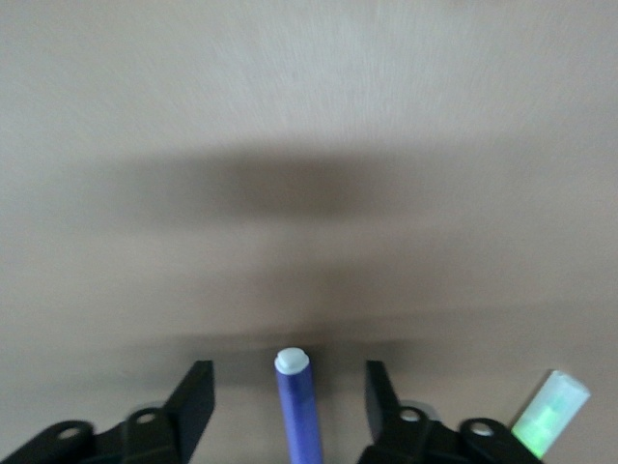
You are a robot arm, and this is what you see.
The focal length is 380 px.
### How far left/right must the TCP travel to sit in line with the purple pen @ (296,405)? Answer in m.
0.003 to the right

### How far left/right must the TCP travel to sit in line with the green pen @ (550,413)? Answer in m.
0.122 to the right

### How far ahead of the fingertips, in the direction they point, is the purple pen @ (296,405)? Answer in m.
0.006

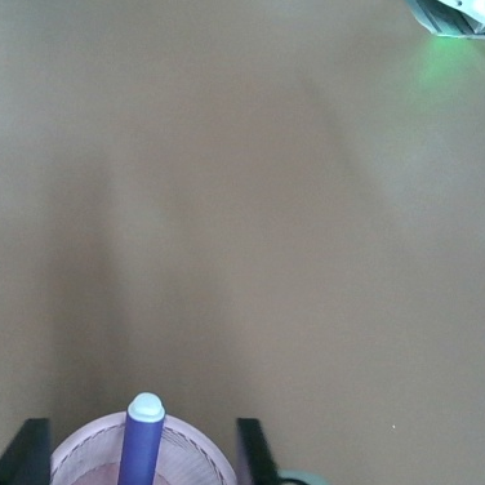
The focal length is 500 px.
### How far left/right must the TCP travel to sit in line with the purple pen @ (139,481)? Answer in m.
0.004 to the left

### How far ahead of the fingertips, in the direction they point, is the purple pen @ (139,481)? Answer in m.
0.042

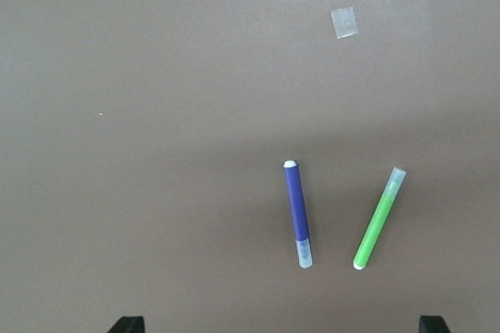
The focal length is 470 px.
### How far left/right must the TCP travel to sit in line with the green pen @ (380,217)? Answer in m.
0.090 to the right

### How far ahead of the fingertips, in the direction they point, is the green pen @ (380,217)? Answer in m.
0.379

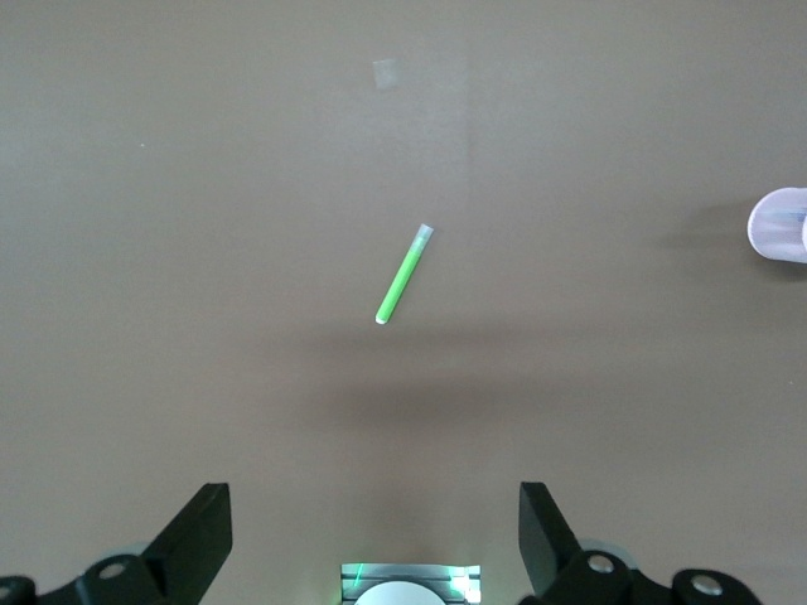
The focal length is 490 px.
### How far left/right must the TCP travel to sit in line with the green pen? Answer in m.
0.006 to the right

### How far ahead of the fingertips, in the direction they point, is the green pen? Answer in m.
0.435

